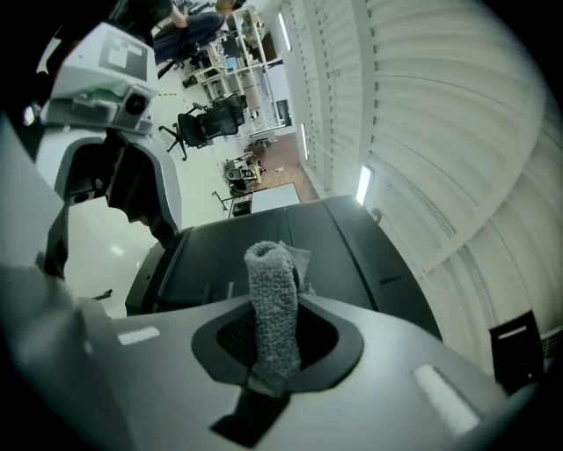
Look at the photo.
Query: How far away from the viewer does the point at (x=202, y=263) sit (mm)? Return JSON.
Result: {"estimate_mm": 297}
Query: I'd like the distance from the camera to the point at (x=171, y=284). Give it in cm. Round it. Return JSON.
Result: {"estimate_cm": 26}
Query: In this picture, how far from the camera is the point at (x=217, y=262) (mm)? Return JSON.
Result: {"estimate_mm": 293}
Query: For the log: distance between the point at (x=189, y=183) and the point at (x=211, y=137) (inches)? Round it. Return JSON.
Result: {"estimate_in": 32}
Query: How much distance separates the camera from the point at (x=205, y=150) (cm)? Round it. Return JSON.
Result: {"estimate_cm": 246}
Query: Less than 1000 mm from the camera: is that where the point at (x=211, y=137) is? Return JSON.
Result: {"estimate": false}
